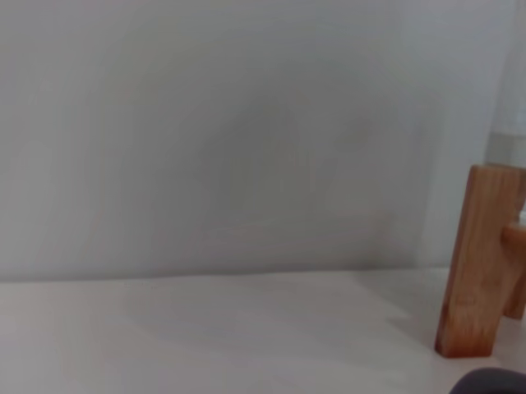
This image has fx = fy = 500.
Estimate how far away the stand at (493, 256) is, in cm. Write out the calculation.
Real span ~ 14.0 cm
Edges: (473, 357), (511, 167)
Apparent span = sqrt((511 - 473)**2 + (357 - 167)**2) = 194 px
Distance from the camera = focal length * real span / apparent span = 500 * 14.0 / 194 = 36.1 cm
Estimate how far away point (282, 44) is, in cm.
46.7
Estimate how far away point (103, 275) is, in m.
0.448
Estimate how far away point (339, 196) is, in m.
0.533
